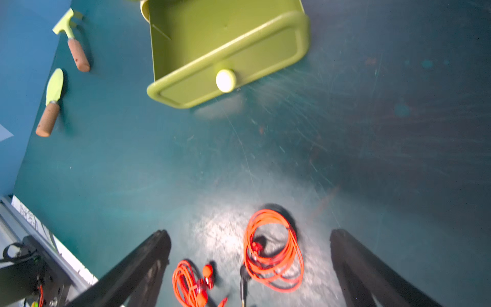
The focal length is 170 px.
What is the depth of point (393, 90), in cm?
17.4
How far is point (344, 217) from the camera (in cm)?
17.5
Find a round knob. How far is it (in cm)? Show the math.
Location: (225, 76)
Opposite edges: (216, 80), (236, 80)
Apparent span = 236 − 216 = 20 px
True span ≈ 2.4 cm
Depth = focal length × true span ÷ apparent span = 170 × 2.4 ÷ 20 = 20.4 cm
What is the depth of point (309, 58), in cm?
21.0
